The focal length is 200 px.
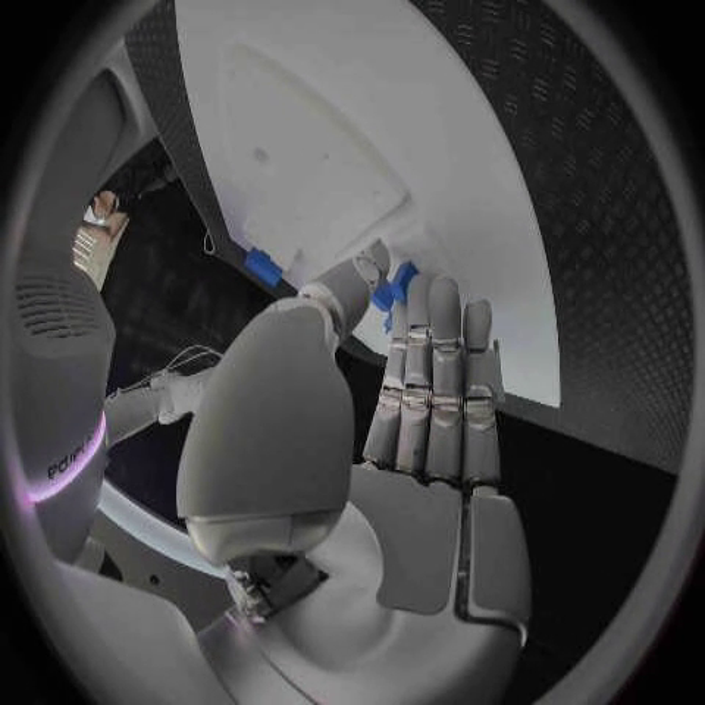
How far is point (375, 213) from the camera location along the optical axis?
101 millimetres

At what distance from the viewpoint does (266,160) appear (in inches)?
4.00

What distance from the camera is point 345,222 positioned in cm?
12.0

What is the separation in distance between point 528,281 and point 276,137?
15.4 centimetres

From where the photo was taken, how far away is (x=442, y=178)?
71mm

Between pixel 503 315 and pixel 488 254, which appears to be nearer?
pixel 488 254

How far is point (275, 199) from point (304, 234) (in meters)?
0.036

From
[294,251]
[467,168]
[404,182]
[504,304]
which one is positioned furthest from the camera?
[294,251]

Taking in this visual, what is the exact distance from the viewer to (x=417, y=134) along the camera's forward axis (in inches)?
2.39

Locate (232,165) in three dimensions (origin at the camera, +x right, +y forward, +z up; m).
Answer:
(-0.103, 0.119, 0.126)

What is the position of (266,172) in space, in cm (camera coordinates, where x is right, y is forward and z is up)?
(-6.3, 11.2, 10.3)

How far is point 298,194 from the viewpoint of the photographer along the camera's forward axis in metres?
0.118

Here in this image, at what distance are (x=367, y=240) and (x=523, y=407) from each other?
261mm

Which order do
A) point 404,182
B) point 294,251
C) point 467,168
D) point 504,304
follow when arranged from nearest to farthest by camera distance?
point 467,168
point 404,182
point 504,304
point 294,251

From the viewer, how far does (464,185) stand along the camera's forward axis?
68mm

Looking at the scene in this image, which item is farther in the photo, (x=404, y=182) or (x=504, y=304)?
(x=504, y=304)

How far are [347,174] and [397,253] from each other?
0.054 metres

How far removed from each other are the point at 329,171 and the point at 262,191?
0.268ft

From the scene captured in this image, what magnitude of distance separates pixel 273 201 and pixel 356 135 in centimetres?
9.6

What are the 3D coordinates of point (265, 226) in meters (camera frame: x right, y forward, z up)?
(-0.094, 0.180, 0.106)

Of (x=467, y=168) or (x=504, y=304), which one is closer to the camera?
(x=467, y=168)

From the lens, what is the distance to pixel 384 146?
0.237 ft

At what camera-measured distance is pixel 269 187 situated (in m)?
0.124
